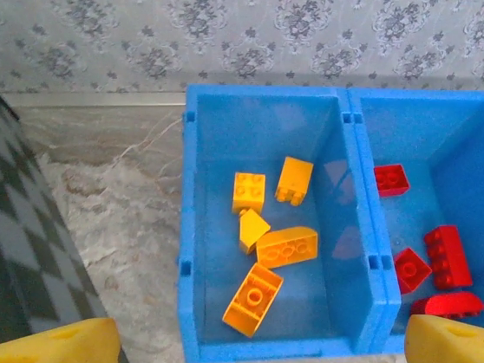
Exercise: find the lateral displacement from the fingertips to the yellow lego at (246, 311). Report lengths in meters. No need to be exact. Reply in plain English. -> To be in line with the yellow lego at (246, 311), the fingertips should slide 0.01 m to the left.
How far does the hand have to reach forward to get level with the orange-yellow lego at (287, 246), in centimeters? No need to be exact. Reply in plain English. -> The along-axis distance from the fingertips to the orange-yellow lego at (287, 246) works out to 23 cm.
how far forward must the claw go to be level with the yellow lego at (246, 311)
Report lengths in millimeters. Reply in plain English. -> In the gripper's forward direction, the gap from the tips to the yellow lego at (246, 311) measures 165 mm.
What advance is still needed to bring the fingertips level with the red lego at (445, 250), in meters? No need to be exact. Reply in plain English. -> Along where the gripper points, the separation between its tips and the red lego at (445, 250) is 0.24 m.
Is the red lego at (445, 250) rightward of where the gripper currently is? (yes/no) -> yes
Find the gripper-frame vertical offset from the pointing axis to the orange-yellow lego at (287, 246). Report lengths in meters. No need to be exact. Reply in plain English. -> The up/down move of the end effector in its own frame that lines it up with the orange-yellow lego at (287, 246) is 0.11 m down.
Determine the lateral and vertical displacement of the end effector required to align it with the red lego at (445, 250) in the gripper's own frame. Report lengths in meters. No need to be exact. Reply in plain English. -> To line the gripper up with the red lego at (445, 250) in its own frame, it should move 0.20 m to the right and 0.12 m down.
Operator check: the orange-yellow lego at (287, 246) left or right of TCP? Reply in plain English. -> To bring the tool in line with the orange-yellow lego at (287, 246), nudge it right.
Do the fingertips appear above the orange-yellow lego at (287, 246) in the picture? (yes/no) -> No.
